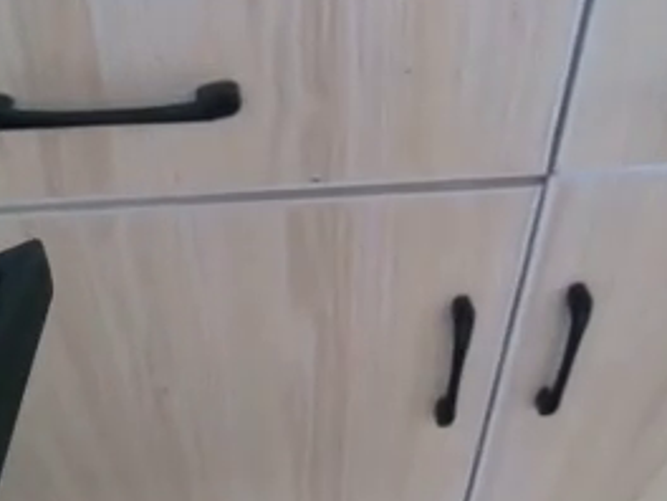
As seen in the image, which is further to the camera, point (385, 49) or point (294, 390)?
point (294, 390)

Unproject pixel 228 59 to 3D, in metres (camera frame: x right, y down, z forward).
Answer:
(-0.050, -0.091, 0.401)

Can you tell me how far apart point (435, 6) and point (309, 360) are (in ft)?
0.970

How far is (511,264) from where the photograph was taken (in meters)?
0.547

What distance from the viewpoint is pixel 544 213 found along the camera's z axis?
516 millimetres

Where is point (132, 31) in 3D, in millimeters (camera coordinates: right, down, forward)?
(-93, -100, 383)

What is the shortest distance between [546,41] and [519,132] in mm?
59

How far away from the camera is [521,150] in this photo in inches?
18.61

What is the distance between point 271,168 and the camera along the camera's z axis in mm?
456

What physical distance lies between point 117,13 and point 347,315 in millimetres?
268

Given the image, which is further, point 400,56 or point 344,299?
point 344,299

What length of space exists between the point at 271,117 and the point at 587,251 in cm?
24.4

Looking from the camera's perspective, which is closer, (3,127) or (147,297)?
(3,127)

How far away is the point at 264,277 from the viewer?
0.528 m

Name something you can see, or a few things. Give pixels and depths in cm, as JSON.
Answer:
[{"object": "cabinet doors", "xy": [483, 352], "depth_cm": 62.4}]

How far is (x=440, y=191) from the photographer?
1.601 ft

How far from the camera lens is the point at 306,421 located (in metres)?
0.675

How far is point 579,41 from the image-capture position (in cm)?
42.2
